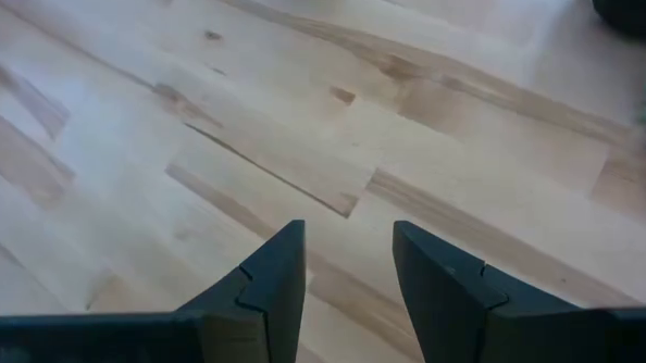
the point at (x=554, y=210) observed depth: 0.227 m
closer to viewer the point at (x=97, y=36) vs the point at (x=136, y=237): the point at (x=136, y=237)
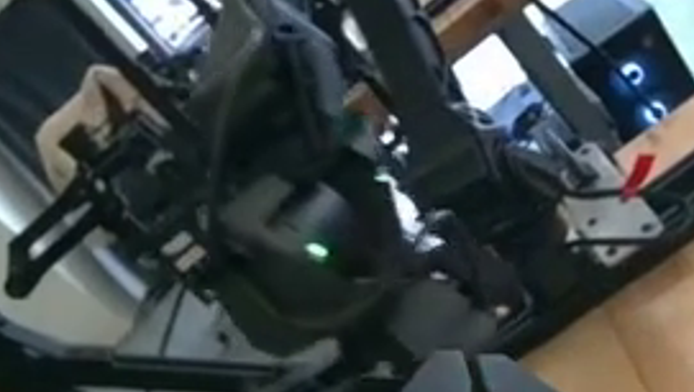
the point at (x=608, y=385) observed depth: 0.534 m
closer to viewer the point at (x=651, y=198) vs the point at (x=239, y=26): the point at (x=239, y=26)
